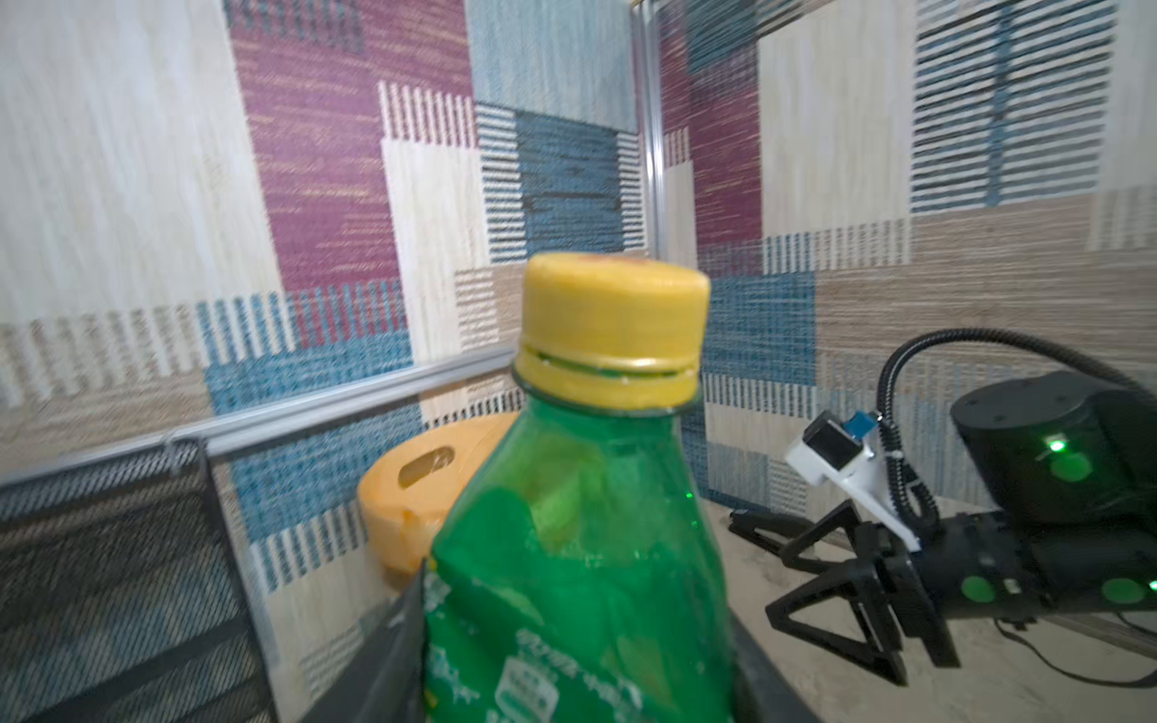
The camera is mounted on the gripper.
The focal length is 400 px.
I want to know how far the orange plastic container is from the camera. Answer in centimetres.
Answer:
51.7
